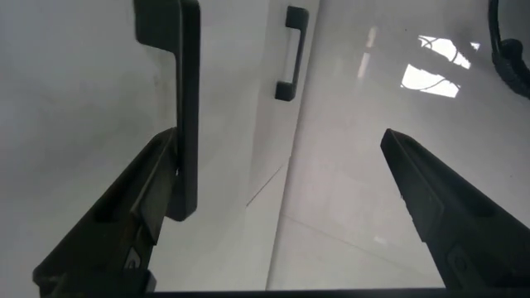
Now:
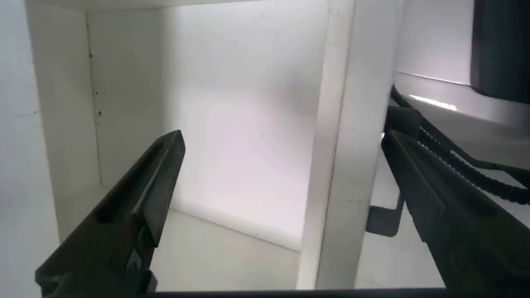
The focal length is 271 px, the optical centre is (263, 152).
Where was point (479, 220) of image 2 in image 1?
on the gripper
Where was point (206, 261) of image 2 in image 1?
out of view
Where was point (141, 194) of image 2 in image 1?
on the gripper
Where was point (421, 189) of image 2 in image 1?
on the gripper
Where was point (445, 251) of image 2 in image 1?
on the gripper
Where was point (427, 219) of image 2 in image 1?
on the gripper
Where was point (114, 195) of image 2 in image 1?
on the gripper
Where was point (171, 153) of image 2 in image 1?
on the gripper
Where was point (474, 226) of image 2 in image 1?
on the gripper
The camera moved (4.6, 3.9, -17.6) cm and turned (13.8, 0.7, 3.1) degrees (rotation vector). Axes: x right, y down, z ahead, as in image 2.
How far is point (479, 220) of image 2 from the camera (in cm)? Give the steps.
Match in image 1: it moves with the camera, so can't triangulate
Estimated depth: about 7.3 cm
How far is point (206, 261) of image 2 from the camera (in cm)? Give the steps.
Match in image 1: out of view, so can't triangulate
Estimated depth: about 29.8 cm
